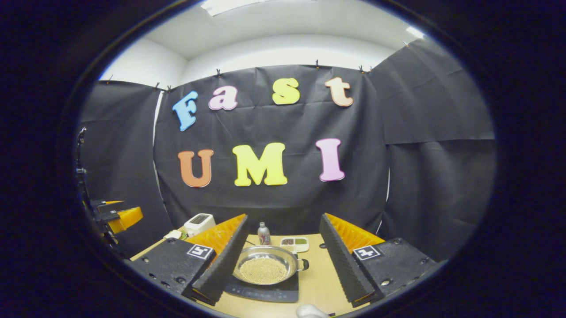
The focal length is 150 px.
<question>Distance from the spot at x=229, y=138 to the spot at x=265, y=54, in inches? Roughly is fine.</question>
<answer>The vector from the spot at x=265, y=54 to the spot at x=229, y=138 has a length of 42 in.</answer>
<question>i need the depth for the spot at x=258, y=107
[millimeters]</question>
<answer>The spot at x=258, y=107 appears at a camera distance of 912 mm.</answer>
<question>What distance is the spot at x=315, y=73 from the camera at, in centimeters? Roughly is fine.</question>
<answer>The spot at x=315, y=73 sits 95 cm from the camera.</answer>
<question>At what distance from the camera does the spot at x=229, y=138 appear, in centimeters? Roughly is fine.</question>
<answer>The spot at x=229, y=138 is at a depth of 89 cm.</answer>
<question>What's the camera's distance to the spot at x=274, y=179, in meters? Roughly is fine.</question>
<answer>The spot at x=274, y=179 sits 0.85 m from the camera.</answer>
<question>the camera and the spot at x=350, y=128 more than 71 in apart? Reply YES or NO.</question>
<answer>NO.</answer>
